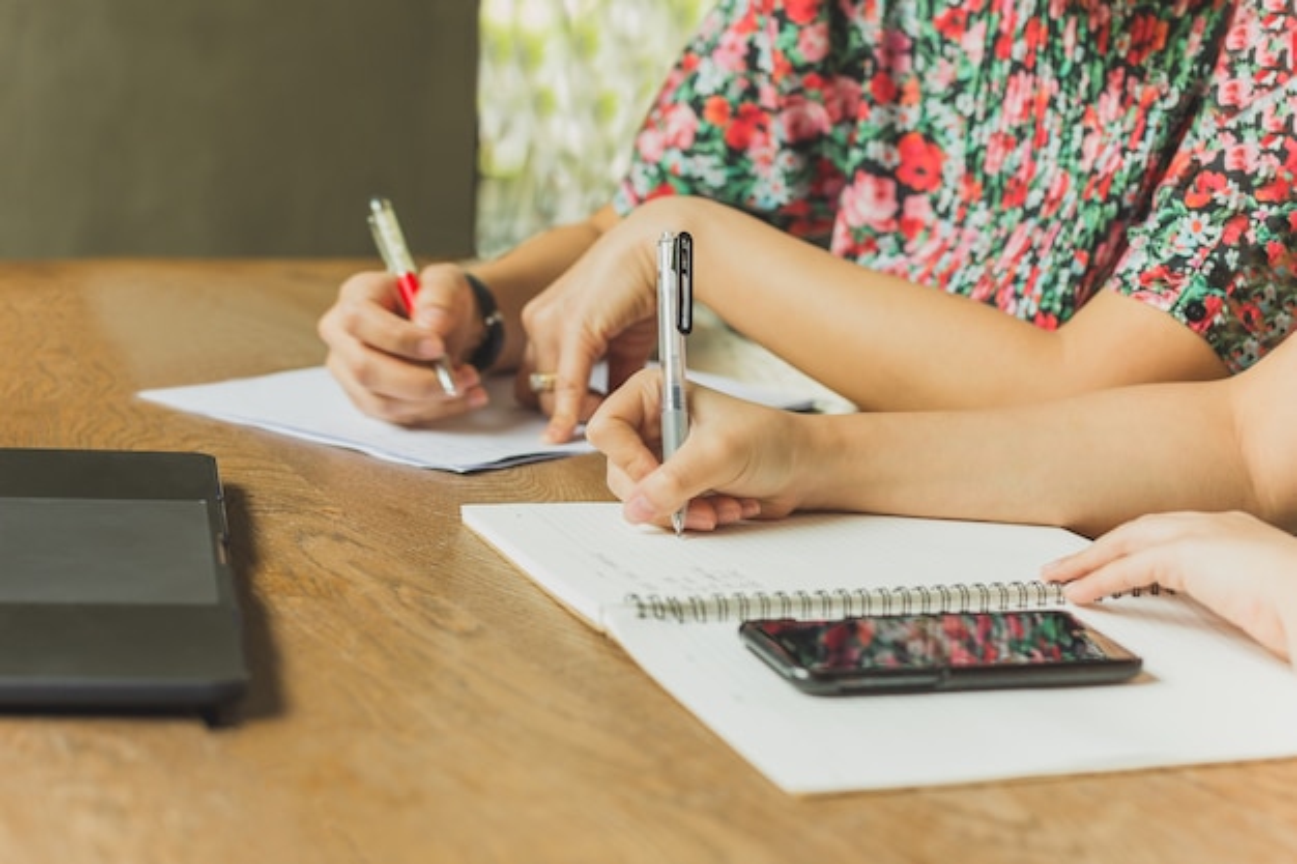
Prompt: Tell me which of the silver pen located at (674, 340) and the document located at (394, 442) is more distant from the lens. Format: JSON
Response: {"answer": "document"}

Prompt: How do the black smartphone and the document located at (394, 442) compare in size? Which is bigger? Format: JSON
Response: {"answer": "document"}

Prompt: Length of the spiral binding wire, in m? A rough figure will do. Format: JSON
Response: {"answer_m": 0.20}

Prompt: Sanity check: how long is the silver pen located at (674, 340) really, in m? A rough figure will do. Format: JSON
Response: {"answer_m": 0.12}

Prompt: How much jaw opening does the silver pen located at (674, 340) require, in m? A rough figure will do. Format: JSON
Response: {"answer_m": 0.01}

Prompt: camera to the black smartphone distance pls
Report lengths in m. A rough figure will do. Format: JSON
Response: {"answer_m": 0.98}

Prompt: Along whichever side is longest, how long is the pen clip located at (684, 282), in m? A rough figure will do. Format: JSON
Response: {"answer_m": 0.04}

